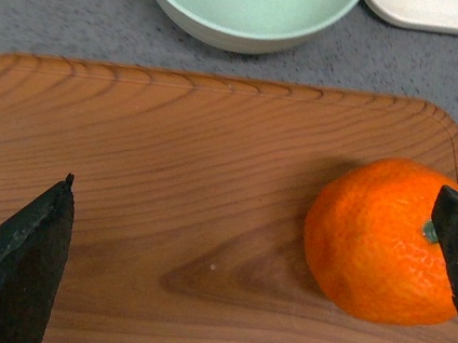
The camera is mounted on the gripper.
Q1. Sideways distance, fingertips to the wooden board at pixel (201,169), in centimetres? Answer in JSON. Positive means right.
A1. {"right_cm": -1.4}

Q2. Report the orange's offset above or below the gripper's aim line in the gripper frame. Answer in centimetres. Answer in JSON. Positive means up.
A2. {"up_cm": -6.2}

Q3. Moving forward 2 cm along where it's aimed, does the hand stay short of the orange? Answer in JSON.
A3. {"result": true}

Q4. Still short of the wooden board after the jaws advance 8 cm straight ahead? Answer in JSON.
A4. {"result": true}

